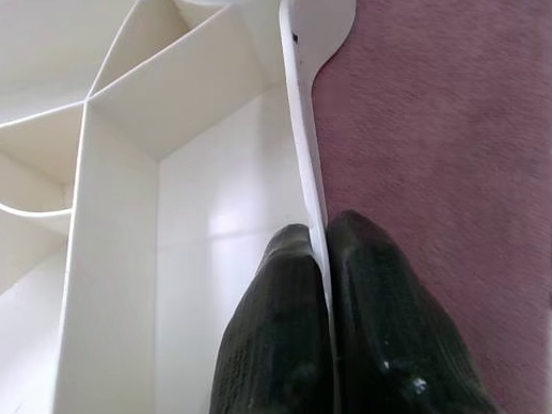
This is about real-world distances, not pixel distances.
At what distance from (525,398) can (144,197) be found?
0.411 ft

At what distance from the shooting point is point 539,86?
13.0 cm

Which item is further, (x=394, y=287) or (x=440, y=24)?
(x=440, y=24)

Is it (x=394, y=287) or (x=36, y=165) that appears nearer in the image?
(x=394, y=287)

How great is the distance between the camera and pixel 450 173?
0.420 ft

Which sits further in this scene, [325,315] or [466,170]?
[466,170]

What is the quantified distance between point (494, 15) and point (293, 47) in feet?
0.261

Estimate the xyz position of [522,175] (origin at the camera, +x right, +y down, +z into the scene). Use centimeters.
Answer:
(7.0, -0.9, 12.0)

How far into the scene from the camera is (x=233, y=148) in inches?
6.12

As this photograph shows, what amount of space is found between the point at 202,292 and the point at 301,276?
0.075 metres

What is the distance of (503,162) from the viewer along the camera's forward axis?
0.406 feet

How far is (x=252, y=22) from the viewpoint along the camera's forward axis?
0.444ft

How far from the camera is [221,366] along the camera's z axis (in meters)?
0.064

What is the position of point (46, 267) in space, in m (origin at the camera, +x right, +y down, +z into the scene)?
(-0.086, 0.023, 0.165)

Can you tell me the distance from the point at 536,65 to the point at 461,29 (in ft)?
0.092

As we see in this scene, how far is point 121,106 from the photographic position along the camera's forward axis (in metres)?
0.143

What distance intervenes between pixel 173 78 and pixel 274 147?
0.040 meters

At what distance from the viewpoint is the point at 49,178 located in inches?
6.63

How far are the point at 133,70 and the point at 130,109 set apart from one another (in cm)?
1.4

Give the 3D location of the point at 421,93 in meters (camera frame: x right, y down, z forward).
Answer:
(0.048, -0.038, 0.142)

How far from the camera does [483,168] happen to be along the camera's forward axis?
0.125m
